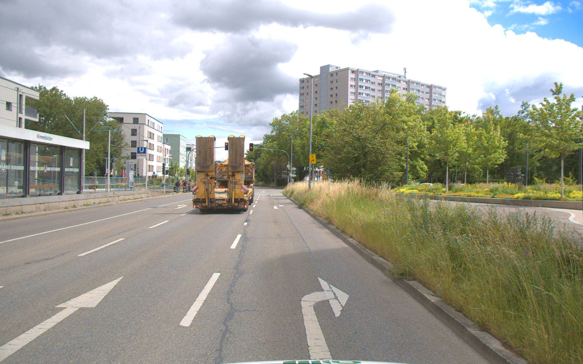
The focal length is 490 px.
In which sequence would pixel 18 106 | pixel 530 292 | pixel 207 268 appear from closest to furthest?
pixel 530 292, pixel 207 268, pixel 18 106

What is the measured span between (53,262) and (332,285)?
18.0 feet

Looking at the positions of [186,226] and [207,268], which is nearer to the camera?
[207,268]

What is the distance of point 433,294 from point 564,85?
25.2 meters

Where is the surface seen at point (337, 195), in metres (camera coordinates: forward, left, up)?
(17.79, -1.49, -0.56)

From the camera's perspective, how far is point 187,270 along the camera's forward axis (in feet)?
27.8

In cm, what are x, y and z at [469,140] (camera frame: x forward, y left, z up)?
(4649, -1643, 351)

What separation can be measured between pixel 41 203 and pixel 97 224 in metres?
5.64

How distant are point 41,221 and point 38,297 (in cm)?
1406

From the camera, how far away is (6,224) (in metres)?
17.5

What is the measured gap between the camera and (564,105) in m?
26.1

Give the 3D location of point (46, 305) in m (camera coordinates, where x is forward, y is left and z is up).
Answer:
(5.98, 3.05, -1.47)

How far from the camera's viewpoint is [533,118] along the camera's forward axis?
27360 millimetres

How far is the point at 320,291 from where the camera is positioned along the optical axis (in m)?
6.97

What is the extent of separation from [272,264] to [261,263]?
0.26 m

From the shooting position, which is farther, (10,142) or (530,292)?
(10,142)

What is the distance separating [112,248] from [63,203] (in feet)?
48.9

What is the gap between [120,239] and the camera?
12.9 m

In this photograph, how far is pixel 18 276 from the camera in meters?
7.80

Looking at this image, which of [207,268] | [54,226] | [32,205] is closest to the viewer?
[207,268]

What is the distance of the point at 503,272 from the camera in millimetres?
5153

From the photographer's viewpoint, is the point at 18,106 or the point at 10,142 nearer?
the point at 10,142

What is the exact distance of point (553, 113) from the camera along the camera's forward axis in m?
26.1
